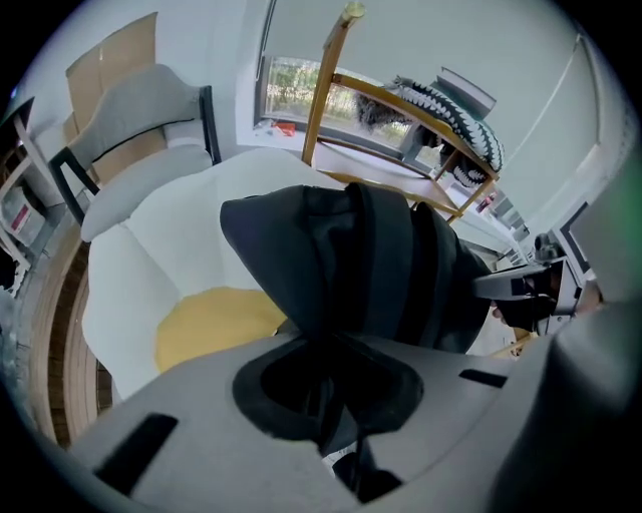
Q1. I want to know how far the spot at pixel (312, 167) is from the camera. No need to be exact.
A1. about 0.36 metres

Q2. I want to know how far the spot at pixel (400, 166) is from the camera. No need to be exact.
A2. about 0.62 metres

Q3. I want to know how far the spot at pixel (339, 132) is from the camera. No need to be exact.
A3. about 0.68 metres

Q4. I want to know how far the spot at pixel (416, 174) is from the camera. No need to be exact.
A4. about 0.64 metres

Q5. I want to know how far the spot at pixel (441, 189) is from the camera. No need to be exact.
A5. about 0.58 metres

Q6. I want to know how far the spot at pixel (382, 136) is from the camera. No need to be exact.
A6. about 0.70 metres

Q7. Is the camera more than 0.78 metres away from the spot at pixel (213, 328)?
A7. no

